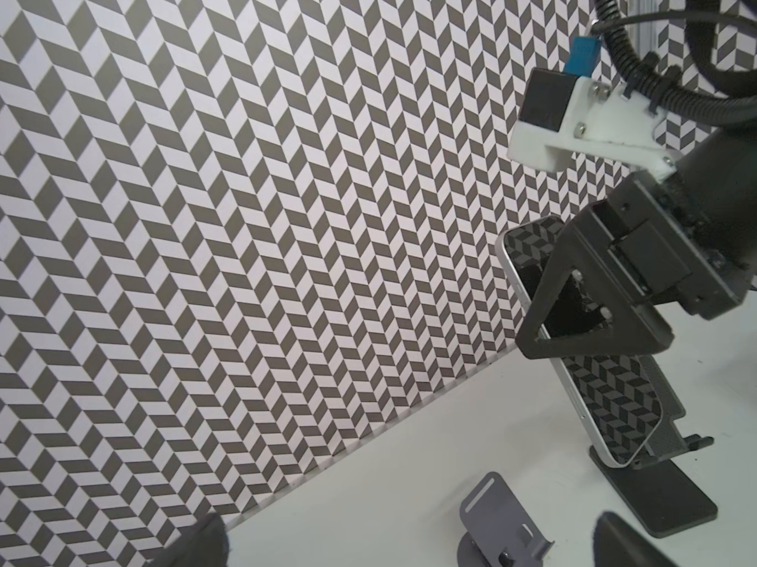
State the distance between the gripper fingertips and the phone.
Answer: ~18.3 centimetres.
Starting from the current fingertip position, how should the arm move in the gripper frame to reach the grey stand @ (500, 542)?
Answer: Right 9.6 centimetres; down 24.2 centimetres; forward 15.2 centimetres.
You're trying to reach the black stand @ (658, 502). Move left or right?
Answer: Right.
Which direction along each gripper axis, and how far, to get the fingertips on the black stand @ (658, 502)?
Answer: Right 26.2 centimetres; down 23.8 centimetres; forward 18.9 centimetres.
